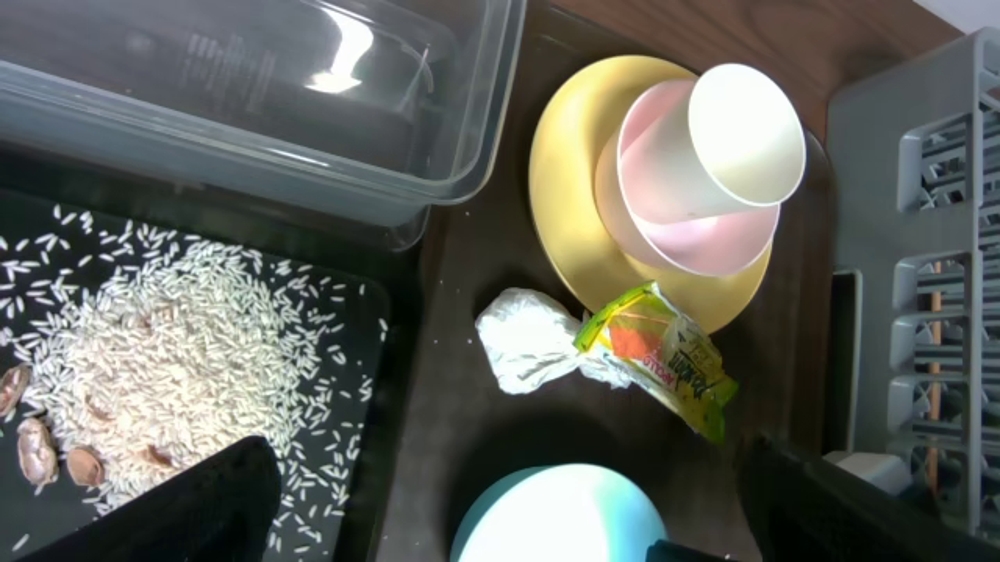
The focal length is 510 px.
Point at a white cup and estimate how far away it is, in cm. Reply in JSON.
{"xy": [713, 164], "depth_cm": 25.6}
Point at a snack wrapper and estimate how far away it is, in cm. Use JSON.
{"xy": [641, 344], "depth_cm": 28.3}
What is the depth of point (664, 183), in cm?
26.9
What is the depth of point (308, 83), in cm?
26.7
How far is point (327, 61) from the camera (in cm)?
27.2
